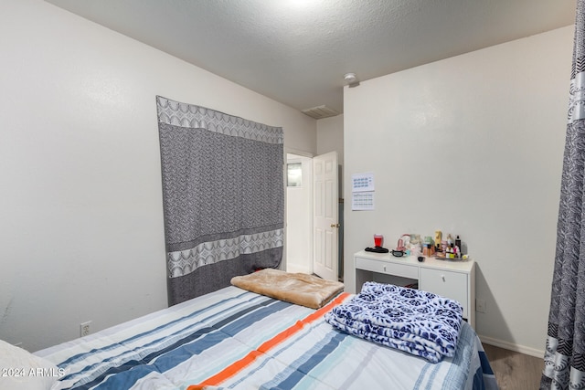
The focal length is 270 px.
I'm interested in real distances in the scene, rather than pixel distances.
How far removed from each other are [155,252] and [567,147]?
2.80 meters

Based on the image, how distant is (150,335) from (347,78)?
274 centimetres

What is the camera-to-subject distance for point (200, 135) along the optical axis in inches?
104

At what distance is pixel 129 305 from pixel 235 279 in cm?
91

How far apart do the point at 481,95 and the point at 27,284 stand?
3655 mm

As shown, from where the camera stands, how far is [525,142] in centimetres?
219

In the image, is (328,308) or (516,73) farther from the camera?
(516,73)

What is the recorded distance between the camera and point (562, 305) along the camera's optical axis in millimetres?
1219

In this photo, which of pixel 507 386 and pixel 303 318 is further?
pixel 507 386

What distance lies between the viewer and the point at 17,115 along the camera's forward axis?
5.42 feet

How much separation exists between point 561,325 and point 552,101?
1752mm

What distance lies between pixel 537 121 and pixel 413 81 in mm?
1056

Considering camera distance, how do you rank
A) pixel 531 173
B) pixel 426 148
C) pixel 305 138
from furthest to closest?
pixel 305 138, pixel 426 148, pixel 531 173

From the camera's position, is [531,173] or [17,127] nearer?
[17,127]

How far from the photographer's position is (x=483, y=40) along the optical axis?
2.21 metres

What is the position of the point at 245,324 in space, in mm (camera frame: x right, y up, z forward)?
(-250, -688, 1436)

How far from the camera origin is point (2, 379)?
0.78 metres

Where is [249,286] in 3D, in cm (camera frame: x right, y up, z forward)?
(-31, -65, 194)

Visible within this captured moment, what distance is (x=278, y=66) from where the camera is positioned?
2.63 metres

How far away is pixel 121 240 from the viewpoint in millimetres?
2115

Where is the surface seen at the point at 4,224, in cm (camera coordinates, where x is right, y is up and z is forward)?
(-171, -17, 160)

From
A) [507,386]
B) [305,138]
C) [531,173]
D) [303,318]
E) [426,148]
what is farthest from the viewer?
[305,138]

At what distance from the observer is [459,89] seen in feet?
8.04
